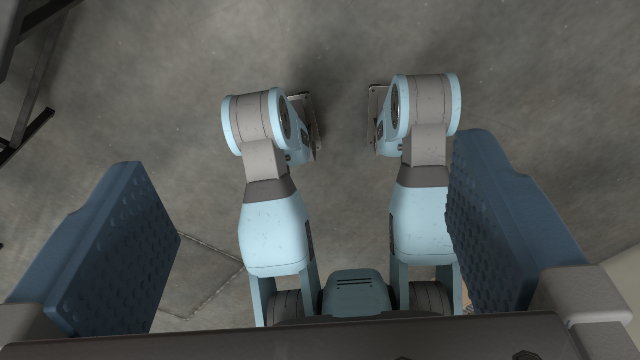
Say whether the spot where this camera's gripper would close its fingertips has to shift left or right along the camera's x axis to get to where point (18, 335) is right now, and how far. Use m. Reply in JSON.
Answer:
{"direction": "left", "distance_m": 0.053}

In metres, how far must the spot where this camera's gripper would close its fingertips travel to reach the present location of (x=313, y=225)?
1.57

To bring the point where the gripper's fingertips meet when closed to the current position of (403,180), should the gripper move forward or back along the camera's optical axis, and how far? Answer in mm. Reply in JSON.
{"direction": "forward", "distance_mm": 670}

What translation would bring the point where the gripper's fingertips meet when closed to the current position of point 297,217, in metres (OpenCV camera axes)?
(-0.039, 0.072, 0.668)

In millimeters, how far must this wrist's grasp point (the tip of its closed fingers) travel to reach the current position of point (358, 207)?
1497

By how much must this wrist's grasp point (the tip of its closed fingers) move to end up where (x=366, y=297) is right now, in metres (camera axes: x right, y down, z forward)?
(0.099, 0.231, 0.660)

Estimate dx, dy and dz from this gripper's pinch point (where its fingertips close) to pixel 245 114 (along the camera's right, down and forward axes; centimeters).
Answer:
(-14.1, -13.3, 65.3)

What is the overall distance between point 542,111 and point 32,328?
150.2 centimetres

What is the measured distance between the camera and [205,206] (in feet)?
5.29

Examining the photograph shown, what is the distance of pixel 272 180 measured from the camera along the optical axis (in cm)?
80.7

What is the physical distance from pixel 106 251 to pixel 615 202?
76.51 inches

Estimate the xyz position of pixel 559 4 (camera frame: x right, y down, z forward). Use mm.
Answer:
(666, -488, 1104)

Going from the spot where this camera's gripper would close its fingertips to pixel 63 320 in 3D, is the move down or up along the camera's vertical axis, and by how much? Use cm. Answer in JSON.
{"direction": "down", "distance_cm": 2.7}

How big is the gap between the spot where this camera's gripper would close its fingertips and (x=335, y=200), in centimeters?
146.3

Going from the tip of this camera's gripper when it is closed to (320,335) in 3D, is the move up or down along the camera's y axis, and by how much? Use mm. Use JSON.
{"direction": "down", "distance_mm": 21}

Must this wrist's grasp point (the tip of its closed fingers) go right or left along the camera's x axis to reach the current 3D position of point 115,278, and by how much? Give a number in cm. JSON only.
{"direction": "left", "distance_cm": 4.8}

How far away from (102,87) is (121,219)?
1.36m

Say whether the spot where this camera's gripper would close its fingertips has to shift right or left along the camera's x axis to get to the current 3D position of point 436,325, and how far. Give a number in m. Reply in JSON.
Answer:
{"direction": "right", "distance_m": 0.024}

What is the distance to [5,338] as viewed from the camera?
0.252 feet

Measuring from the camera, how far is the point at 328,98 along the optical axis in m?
1.29
